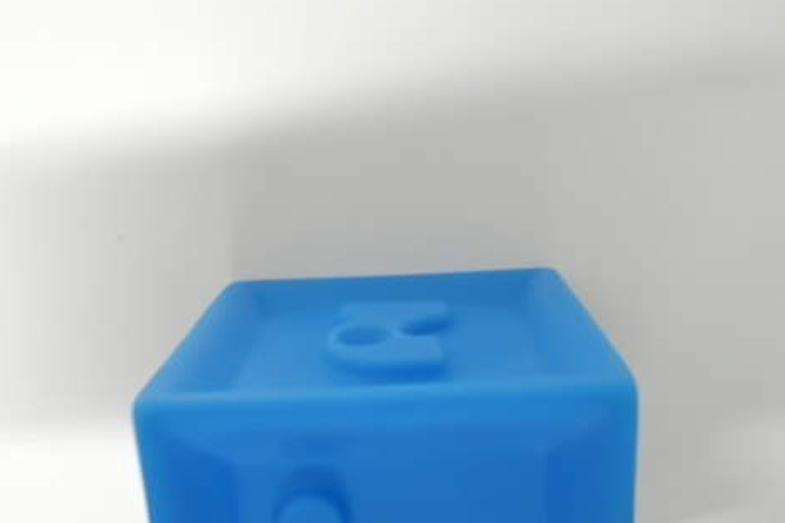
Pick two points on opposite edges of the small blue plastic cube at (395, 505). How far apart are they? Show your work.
Real size ≈ 5.3 cm
Opposite edges: (150, 505), (632, 505)
Apparent size = 632 - 150 = 482 px
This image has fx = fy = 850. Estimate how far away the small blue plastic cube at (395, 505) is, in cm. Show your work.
Distance from the camera = focal length * real size / apparent size = 850 * 5.3 / 482 = 9.3 cm
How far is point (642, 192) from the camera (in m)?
0.13
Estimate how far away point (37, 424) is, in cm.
14.5
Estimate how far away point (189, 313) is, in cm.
13.9
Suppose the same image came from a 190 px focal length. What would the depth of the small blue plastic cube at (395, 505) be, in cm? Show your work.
Distance from the camera = focal length * real size / apparent size = 190 * 5.3 / 482 = 2.1 cm
